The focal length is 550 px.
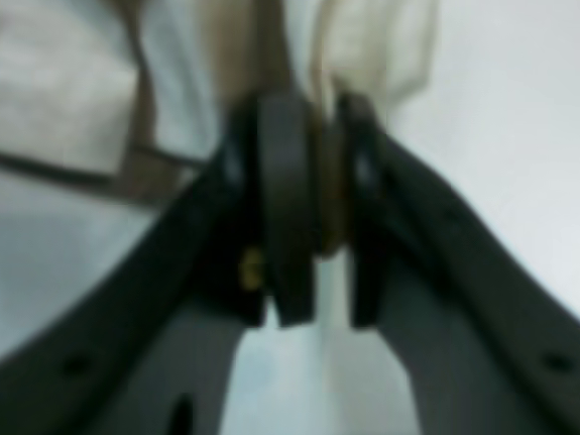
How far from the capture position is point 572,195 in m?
0.123

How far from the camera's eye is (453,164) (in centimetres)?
12.3

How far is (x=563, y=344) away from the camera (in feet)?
0.198

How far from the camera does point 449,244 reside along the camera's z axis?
0.251ft

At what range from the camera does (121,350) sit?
0.208 feet

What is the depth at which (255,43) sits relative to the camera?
0.357ft

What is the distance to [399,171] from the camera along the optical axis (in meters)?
0.092
